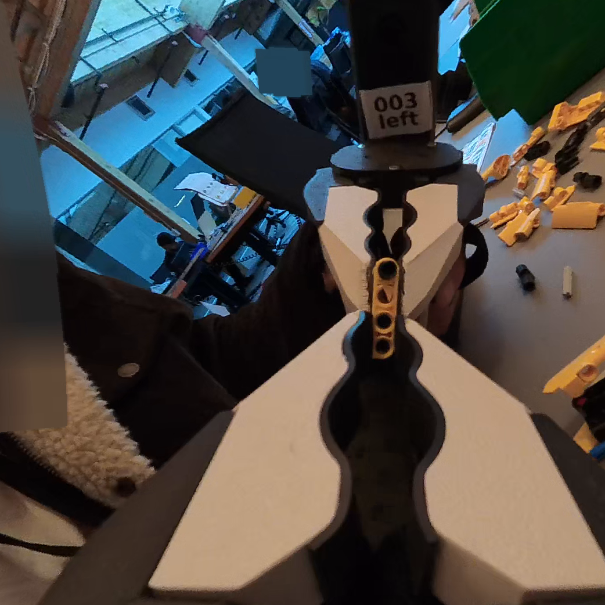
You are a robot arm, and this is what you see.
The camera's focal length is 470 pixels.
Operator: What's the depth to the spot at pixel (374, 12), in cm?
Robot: Seen from the camera, the spot at pixel (374, 12) lies at a depth of 24.0 centimetres.
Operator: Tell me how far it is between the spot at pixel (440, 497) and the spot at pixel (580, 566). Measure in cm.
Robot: The distance of the spot at pixel (440, 497) from the spot at pixel (580, 566) is about 2.2 centimetres.
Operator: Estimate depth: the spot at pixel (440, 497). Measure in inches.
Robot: In camera coordinates, the spot at pixel (440, 497) has a depth of 2.8 inches.
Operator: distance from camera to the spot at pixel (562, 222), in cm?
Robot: The spot at pixel (562, 222) lies at roughly 29.1 centimetres from the camera.
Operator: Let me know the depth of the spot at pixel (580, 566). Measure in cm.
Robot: In camera coordinates, the spot at pixel (580, 566) has a depth of 5.5 centimetres.
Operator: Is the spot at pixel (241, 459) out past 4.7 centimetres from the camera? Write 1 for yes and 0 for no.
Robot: 1
